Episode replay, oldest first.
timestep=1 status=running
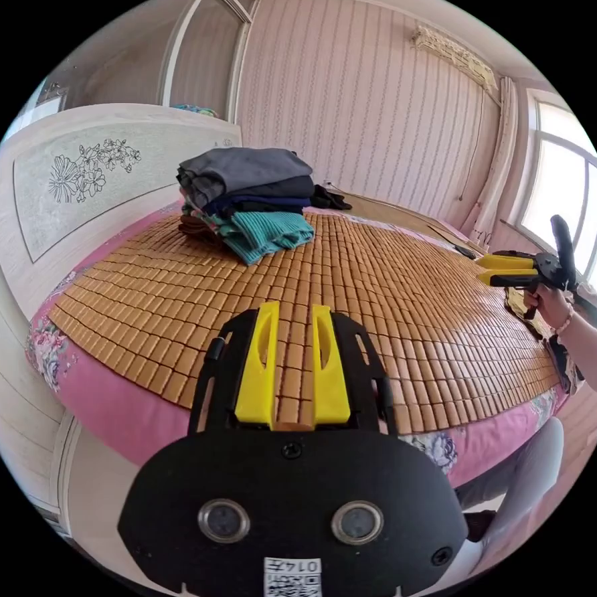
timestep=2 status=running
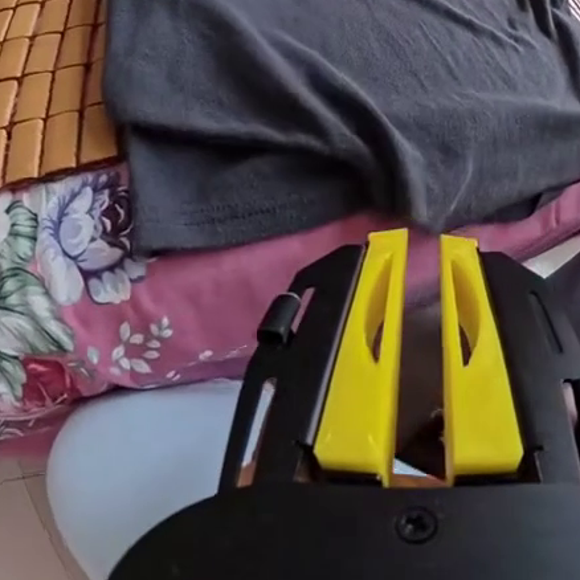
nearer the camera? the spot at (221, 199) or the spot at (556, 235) spot at (221, 199)
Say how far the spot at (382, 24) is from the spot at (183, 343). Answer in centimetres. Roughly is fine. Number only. 25
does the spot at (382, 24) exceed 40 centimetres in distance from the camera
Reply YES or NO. NO.
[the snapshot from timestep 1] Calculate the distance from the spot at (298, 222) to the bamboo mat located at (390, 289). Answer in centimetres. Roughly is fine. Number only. 28
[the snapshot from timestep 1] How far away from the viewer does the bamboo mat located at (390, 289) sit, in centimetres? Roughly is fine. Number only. 41
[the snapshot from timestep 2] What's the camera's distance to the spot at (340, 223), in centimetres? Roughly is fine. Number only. 19
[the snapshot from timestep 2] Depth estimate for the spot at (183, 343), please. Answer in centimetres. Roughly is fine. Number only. 19
